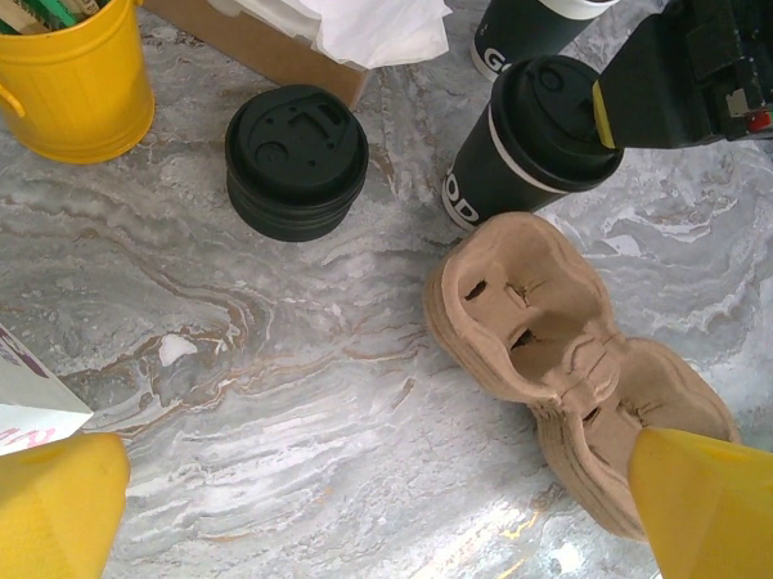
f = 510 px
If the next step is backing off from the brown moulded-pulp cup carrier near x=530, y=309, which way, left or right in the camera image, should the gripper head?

left

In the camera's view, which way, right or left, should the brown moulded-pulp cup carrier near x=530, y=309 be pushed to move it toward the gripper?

left

